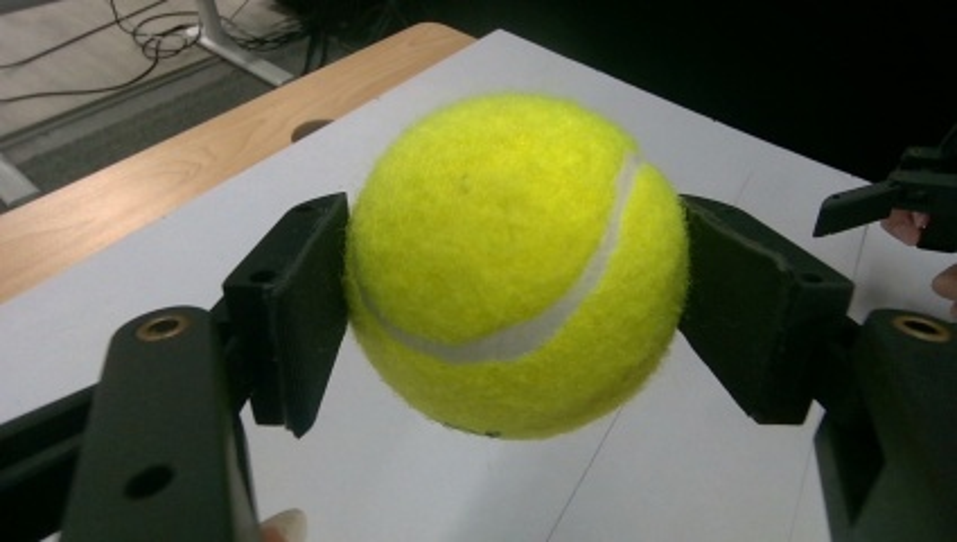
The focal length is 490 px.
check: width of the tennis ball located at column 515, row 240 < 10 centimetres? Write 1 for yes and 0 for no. 1
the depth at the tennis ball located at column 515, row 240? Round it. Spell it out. seven centimetres
